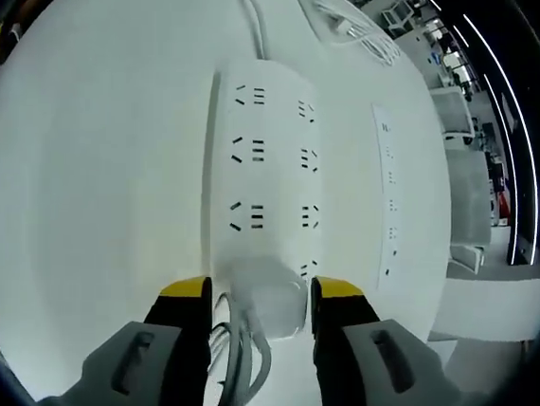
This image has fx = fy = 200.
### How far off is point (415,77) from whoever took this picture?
Approximately 46.3 cm

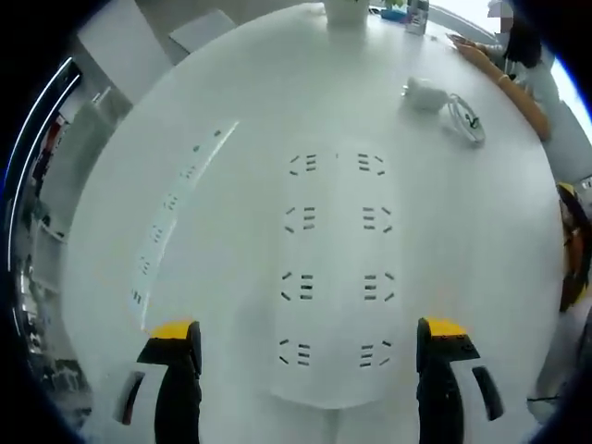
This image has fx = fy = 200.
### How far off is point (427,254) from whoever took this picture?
Approximately 13.6 cm

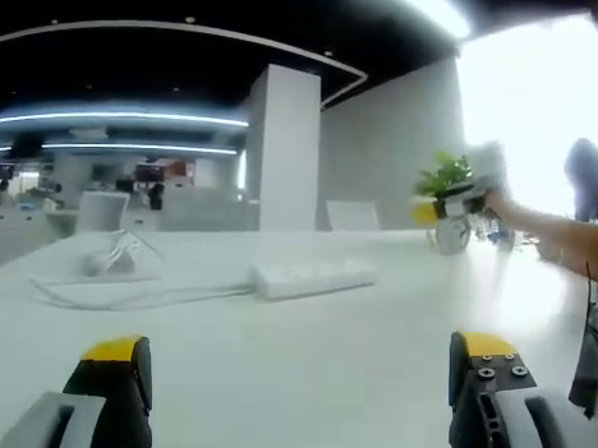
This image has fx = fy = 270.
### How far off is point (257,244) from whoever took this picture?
Approximately 79.7 cm

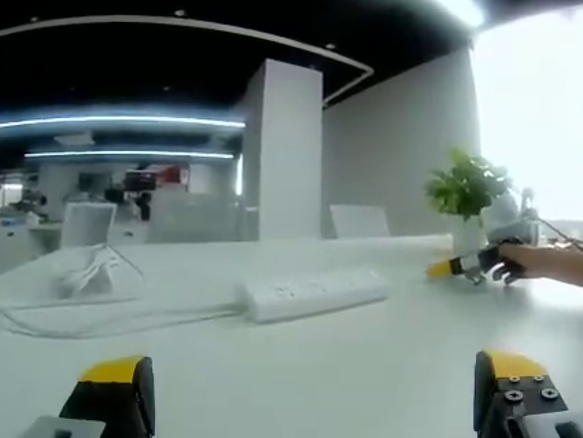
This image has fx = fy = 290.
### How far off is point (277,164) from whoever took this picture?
Approximately 282.5 cm

